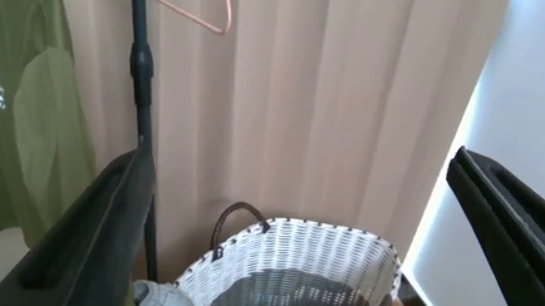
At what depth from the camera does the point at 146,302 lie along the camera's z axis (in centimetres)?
59.8

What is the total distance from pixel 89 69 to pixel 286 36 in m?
0.393

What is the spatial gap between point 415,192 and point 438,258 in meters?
0.224

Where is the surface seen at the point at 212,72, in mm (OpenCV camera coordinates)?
(-123, -167, 853)

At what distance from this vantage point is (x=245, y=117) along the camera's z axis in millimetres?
922

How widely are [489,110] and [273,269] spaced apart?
650 mm

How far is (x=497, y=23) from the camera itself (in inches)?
36.66

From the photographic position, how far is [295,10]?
83.5 centimetres

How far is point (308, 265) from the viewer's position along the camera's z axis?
0.981 m

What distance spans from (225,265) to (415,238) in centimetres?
70.0

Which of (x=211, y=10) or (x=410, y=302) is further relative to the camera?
(x=410, y=302)

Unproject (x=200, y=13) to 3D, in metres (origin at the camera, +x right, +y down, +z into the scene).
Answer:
(-0.138, -0.269, 0.795)

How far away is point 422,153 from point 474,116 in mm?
158

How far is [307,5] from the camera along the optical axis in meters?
0.834

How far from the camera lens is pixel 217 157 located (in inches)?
37.54

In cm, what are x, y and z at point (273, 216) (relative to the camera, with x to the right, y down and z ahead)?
(0.4, 17.2, 108.3)

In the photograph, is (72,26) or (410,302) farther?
(410,302)

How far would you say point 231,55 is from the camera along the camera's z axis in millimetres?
845

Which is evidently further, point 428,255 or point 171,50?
point 428,255

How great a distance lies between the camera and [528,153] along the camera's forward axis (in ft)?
2.905

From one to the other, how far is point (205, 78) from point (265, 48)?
0.460ft
